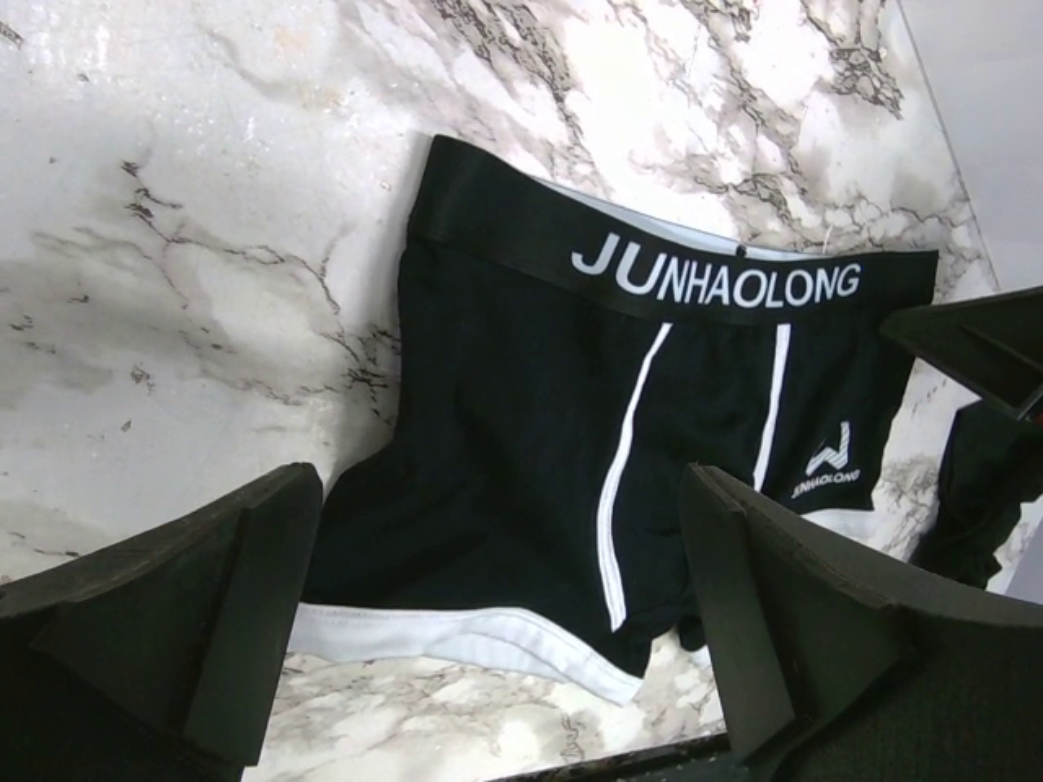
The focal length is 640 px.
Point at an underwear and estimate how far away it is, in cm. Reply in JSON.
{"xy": [595, 346], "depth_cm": 24.1}
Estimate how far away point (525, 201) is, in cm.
20.9
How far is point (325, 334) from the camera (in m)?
0.196
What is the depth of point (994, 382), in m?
0.308
